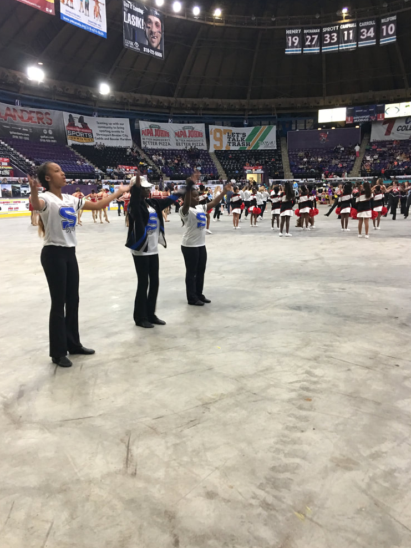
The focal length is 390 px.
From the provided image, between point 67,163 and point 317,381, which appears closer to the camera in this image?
point 317,381

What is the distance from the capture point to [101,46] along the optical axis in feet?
113

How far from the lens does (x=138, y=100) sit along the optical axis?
41.8m

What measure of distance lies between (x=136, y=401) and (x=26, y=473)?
0.89 metres

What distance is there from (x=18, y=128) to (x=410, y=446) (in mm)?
37796

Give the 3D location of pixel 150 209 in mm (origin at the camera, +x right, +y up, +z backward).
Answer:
(-645, 745, -4465)

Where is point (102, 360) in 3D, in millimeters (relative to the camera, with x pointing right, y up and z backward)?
(-962, -808, -3610)

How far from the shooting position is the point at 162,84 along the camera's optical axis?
4233cm

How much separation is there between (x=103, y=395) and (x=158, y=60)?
138ft

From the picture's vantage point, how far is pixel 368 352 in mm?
3667

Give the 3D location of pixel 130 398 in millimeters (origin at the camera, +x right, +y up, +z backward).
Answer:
(-563, -936, -2902)

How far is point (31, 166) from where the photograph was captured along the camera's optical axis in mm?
30713

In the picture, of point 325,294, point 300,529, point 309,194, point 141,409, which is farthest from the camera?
point 309,194

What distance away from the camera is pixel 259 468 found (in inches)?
84.4

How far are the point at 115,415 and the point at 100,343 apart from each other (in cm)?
143

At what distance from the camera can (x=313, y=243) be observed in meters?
11.0

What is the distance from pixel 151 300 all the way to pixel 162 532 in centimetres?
300

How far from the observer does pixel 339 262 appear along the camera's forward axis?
26.3ft

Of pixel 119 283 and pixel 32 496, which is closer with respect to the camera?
pixel 32 496

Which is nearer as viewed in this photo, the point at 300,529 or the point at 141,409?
the point at 300,529

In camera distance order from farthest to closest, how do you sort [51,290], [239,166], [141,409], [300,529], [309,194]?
[239,166]
[309,194]
[51,290]
[141,409]
[300,529]

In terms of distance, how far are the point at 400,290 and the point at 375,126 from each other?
4444 cm

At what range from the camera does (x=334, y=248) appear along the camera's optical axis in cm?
996
